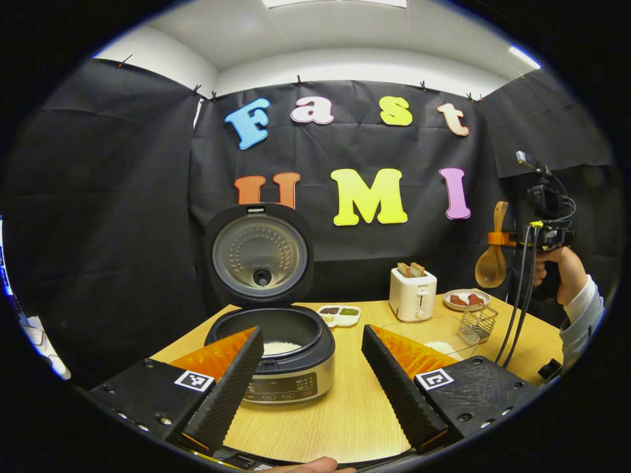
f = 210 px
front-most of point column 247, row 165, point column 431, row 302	point column 431, row 302
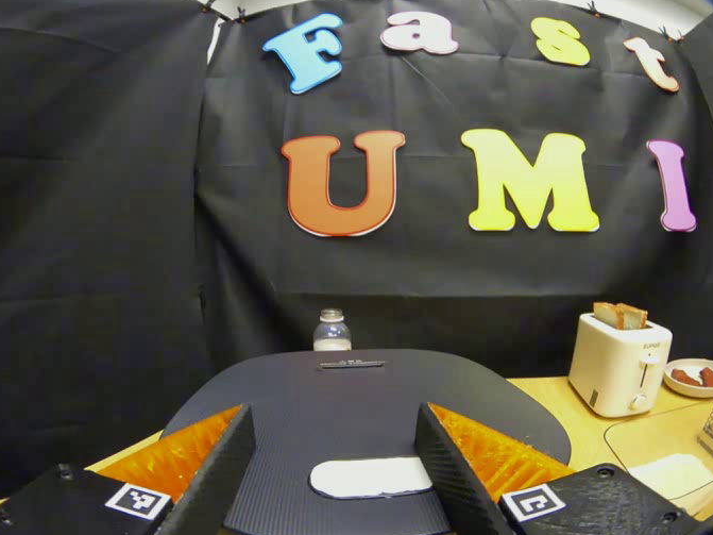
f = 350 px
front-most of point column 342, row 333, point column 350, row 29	point column 342, row 333
